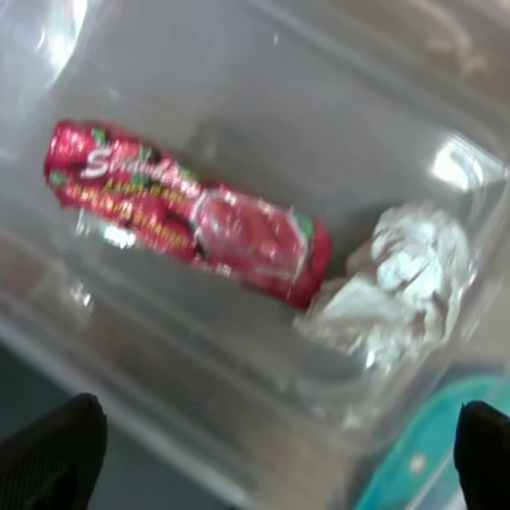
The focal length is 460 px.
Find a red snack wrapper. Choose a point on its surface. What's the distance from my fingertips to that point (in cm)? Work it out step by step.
Where the fingertips would meet: at (277, 419), depth: about 9.5 cm
Red snack wrapper: at (193, 218), depth: about 21.4 cm
Forward = object depth - fingertip depth = 21.4 - 9.5 = 11.9 cm
Right of the fingertips: about -4.0 cm
Down from the fingertips: about -5.1 cm
Distance = sqrt(forward^2 + right^2 + down^2) = sqrt(11.9^2 + (-4.0)^2 + (-5.1)^2) = 13.6 cm
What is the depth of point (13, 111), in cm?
25.5
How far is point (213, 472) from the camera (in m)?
0.245
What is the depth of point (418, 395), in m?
0.234
